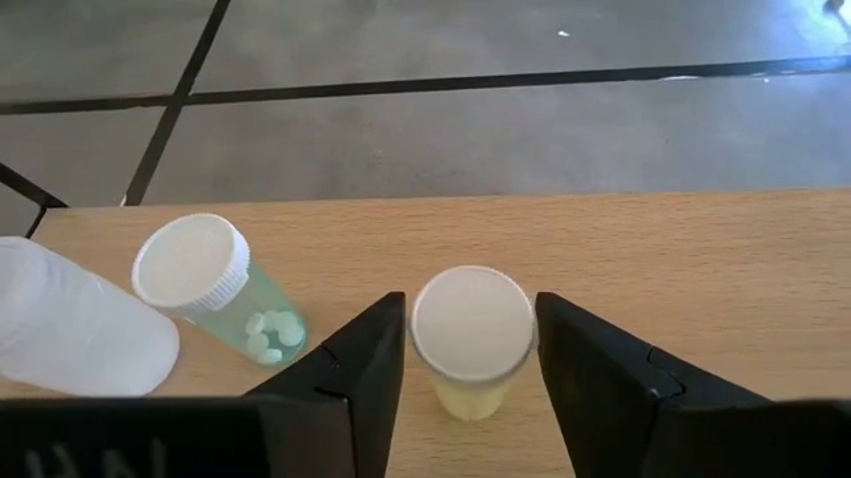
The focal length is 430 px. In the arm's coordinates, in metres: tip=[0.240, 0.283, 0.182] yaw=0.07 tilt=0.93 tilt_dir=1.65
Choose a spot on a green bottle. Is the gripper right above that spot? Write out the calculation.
Green bottle: pixel (218, 287)
Where the gripper would land: (469, 318)
Error right in the picture ≈ -0.060 m
Error up in the picture ≈ 0.002 m
Picture right, in the arm's axes = (cos(yaw), sin(yaw)) = (cos(0.07), sin(0.07)) = (0.998, 0.070)
Picture up, in the arm's axes = (-sin(yaw), cos(yaw)) = (-0.070, 0.998)
Move = error right × picture right + error up × picture up = -0.060 × (0.998, 0.070) + 0.002 × (-0.070, 0.998) = (-0.060, -0.002) m
New position = tip + move = (0.240, 0.283) + (-0.060, -0.002) = (0.180, 0.281) m
Distance to move = √((-0.060)² + (-0.002)²) = 0.060 m
Lined up (within 0.02 m)? 0.060 ≥ 0.02, so no
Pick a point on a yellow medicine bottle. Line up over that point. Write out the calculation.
Yellow medicine bottle: pixel (474, 348)
Where the gripper would land: (469, 318)
Error right in the picture ≈ -0.001 m
Error up in the picture ≈ -0.013 m
Picture right, in the arm's axes = (cos(yaw), sin(yaw)) = (cos(0.07), sin(0.07)) = (0.998, 0.070)
Picture up, in the arm's axes = (-sin(yaw), cos(yaw)) = (-0.070, 0.998)
Move = error right × picture right + error up × picture up = -0.001 × (0.998, 0.070) + (-0.013) × (-0.070, 0.998) = (0.000, -0.013) m
New position = tip + move = (0.240, 0.283) + (0.000, -0.013) = (0.240, 0.270) m
Distance to move = √(0.000² + (-0.013)²) = 0.013 m
Lined up before the move (within 0.02 m)? 0.013 < 0.02, so yes
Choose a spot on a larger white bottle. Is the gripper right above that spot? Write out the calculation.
Larger white bottle: pixel (67, 331)
Where the gripper would land: (469, 318)
Error right in the picture ≈ -0.110 m
Error up in the picture ≈ 0.000 m
Picture right, in the arm's axes = (cos(yaw), sin(yaw)) = (cos(0.07), sin(0.07)) = (0.998, 0.070)
Picture up, in the arm's axes = (-sin(yaw), cos(yaw)) = (-0.070, 0.998)
Move = error right × picture right + error up × picture up = -0.110 × (0.998, 0.070) + 0.000 × (-0.070, 0.998) = (-0.110, -0.008) m
New position = tip + move = (0.240, 0.283) + (-0.110, -0.008) = (0.130, 0.275) m
Distance to move = √((-0.110)² + (-0.008)²) = 0.110 m
Lined up (within 0.02 m)? 0.110 ≥ 0.02, so no
